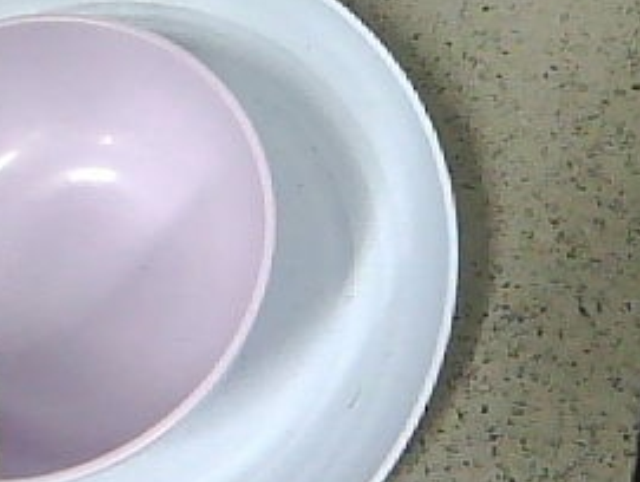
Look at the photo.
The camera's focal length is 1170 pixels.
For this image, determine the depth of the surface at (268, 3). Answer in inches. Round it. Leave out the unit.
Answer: 15
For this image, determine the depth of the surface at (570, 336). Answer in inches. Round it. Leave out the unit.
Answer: 14
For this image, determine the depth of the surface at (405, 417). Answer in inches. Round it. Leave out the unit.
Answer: 13
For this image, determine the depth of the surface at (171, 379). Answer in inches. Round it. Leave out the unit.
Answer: 13
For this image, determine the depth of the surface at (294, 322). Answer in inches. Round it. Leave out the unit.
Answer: 14
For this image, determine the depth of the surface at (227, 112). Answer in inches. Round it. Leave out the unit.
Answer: 13
